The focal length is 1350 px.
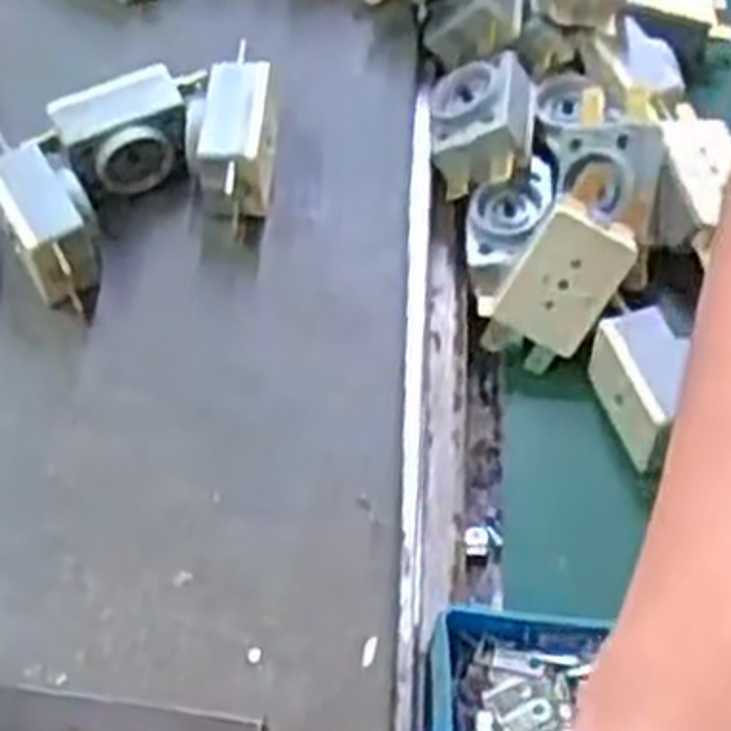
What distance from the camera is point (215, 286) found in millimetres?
383

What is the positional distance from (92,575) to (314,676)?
62mm

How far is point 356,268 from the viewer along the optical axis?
0.386 m

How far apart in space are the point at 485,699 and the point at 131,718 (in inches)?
3.60

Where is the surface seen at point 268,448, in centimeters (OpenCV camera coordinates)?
(-2.6, 2.2, 35.4)

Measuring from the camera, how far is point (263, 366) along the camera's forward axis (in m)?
0.366

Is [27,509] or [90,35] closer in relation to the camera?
[27,509]

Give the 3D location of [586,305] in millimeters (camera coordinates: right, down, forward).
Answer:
(62, -17, 388)

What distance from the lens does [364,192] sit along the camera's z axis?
1.324 ft

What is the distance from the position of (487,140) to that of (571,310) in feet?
0.194

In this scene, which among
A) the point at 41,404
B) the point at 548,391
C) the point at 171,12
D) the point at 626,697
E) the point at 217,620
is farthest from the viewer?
the point at 171,12

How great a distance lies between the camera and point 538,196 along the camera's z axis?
1.378 ft

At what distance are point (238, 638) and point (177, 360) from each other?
0.083 m

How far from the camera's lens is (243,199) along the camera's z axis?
388 mm

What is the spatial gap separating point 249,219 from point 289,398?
0.061 m

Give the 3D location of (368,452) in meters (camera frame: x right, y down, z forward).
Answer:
(0.001, 0.023, 0.356)

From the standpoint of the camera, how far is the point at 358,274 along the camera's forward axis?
385 mm

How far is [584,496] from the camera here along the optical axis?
1.285 ft

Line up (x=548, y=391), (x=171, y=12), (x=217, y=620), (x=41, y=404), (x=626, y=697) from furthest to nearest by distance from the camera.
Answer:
(x=171, y=12) → (x=548, y=391) → (x=41, y=404) → (x=217, y=620) → (x=626, y=697)

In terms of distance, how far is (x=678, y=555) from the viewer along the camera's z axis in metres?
0.255

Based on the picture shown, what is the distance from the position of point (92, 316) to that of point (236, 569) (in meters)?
0.090

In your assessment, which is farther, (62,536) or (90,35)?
(90,35)

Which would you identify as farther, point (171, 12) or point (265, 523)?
point (171, 12)
